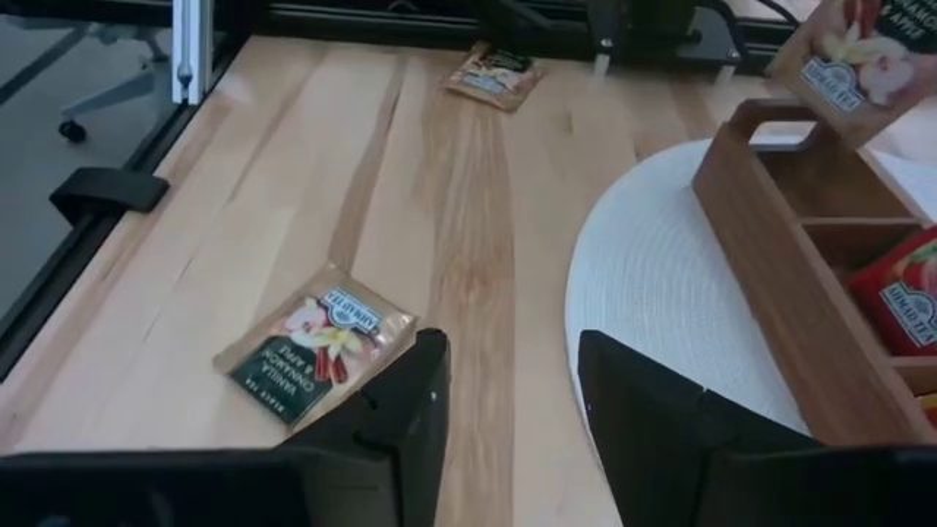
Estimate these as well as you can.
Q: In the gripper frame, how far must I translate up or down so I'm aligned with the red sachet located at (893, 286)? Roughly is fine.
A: Down 4 centimetres.
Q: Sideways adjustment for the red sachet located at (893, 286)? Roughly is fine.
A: Right 20 centimetres.
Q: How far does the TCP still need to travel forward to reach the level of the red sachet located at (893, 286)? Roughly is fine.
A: 12 centimetres.
